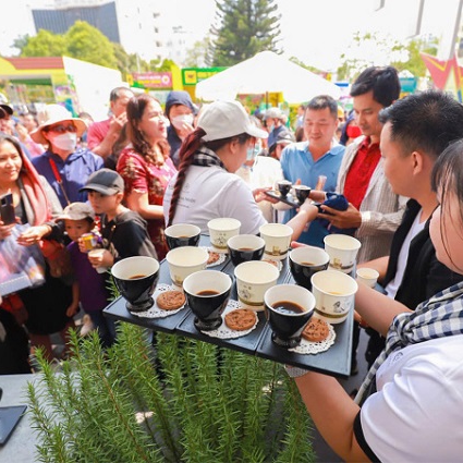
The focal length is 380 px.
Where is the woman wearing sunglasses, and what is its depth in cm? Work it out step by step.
Location: (63, 154)
Endpoints: (51, 105), (76, 202)
Apparent span = sqrt((76 - 51)^2 + (202 - 105)^2) = 100 px
True span: about 54.9 cm
Depth = focal length * true span / apparent span = 380 * 54.9 / 100 = 208.6 cm
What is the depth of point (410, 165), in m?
1.111
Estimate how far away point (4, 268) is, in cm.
152.4
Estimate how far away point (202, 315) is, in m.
0.841
